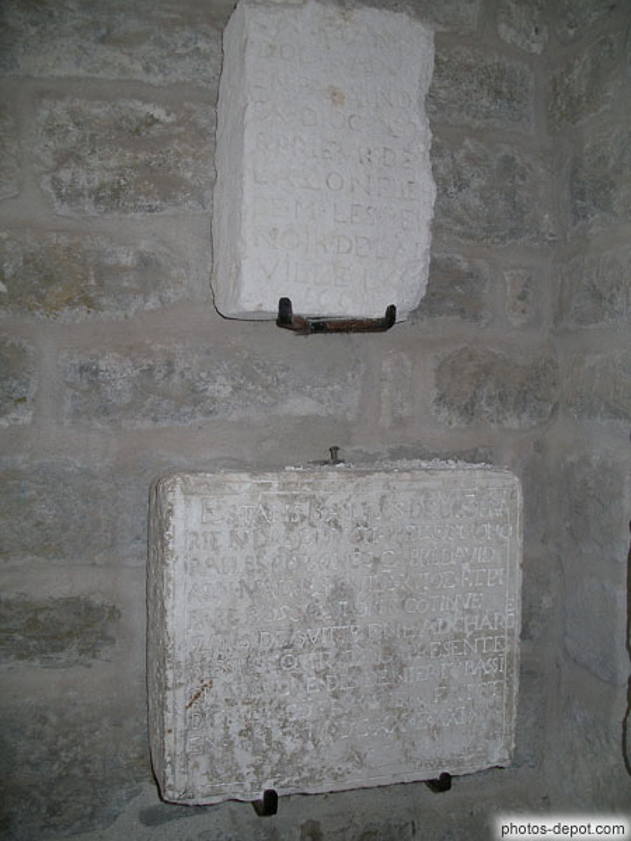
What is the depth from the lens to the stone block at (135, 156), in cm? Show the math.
Edge pixels: (36, 154), (212, 154)
Actual size parallel to the image plane: about 34.8 cm
Apparent size = 212 - 36 = 176 px
Focal length: about 900 px
Depth = focal length * actual size / apparent size = 900 * 34.8 / 176 = 178.0 cm
